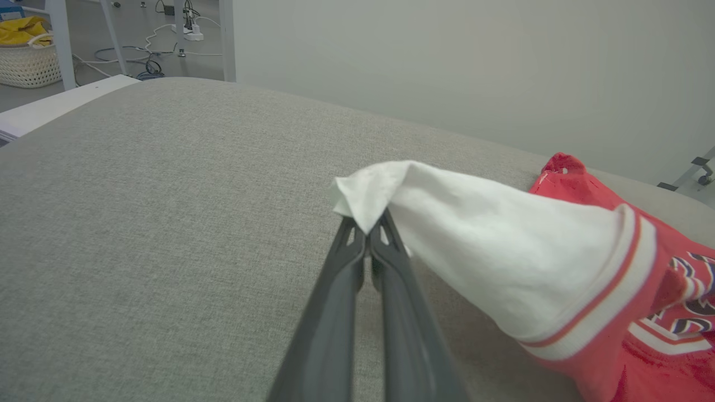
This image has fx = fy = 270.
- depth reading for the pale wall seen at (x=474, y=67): 57.0 centimetres
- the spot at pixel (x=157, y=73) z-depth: 115.1 centimetres
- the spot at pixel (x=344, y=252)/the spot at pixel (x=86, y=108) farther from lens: the spot at pixel (x=86, y=108)
